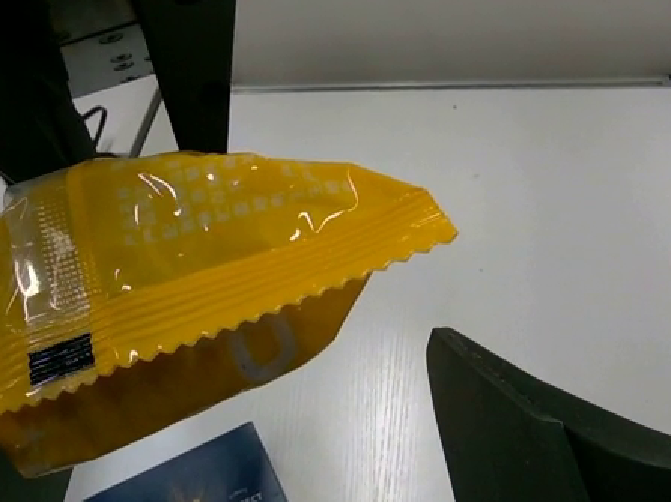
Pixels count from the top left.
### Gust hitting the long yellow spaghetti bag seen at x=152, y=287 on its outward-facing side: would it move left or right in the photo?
right

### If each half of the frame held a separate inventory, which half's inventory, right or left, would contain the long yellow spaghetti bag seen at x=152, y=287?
left

